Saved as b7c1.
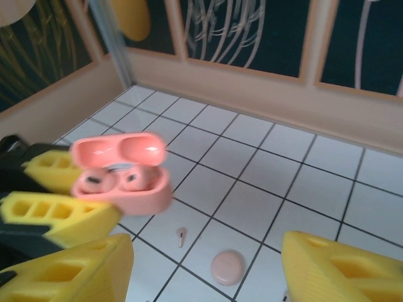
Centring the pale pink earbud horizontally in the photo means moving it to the right.
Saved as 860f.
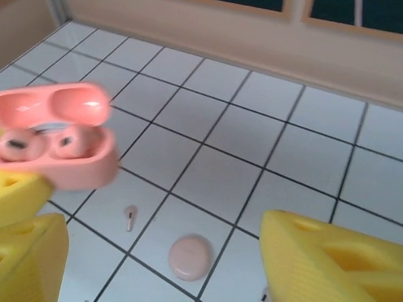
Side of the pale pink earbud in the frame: left.
